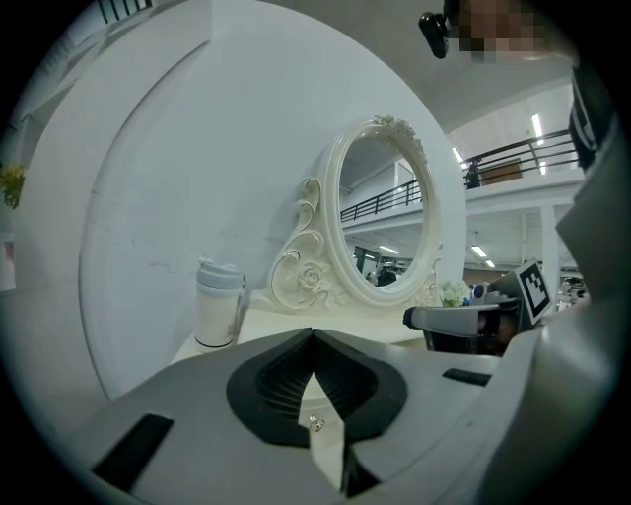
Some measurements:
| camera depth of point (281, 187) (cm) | 37.6 |
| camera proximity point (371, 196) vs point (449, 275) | point (371, 196) |
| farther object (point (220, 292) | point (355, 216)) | point (355, 216) |
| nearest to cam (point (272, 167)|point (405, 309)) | point (272, 167) |
